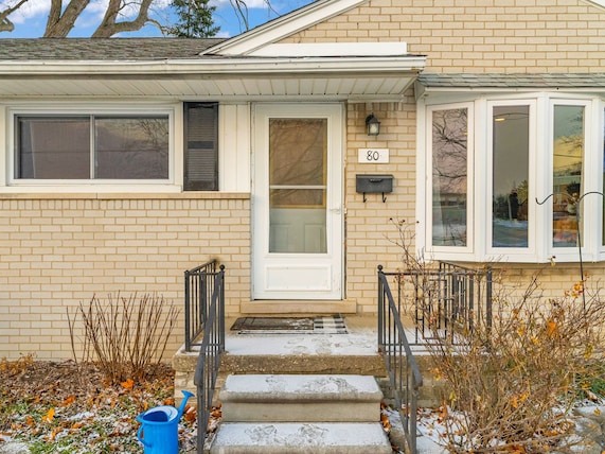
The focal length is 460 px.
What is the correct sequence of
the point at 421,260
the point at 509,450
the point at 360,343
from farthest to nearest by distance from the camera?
the point at 421,260
the point at 360,343
the point at 509,450

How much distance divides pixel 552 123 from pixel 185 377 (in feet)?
14.5

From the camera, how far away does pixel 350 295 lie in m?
5.16

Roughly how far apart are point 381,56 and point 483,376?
9.61 ft

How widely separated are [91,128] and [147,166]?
2.47 ft

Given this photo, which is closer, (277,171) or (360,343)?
(360,343)

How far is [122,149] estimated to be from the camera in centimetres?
522

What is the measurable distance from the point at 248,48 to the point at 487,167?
288 cm

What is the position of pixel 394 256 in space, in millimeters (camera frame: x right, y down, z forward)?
(1027, 325, 5150)

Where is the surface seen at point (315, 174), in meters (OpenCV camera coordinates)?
(0.14, -0.60, 5.26)

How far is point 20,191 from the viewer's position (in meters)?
5.11

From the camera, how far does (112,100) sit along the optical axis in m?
5.13

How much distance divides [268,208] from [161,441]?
109 inches

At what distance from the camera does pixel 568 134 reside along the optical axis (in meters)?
4.97

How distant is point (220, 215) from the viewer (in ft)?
16.8

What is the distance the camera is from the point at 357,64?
4347mm

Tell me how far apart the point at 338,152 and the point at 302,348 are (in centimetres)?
228

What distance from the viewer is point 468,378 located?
319 cm

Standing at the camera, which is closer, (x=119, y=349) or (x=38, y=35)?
(x=119, y=349)

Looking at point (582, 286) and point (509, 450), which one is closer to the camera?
point (509, 450)

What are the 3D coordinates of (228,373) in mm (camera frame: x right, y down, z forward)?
(-617, 1221, 3824)

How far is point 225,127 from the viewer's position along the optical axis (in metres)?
5.15

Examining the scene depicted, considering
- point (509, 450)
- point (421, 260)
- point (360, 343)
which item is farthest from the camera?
point (421, 260)
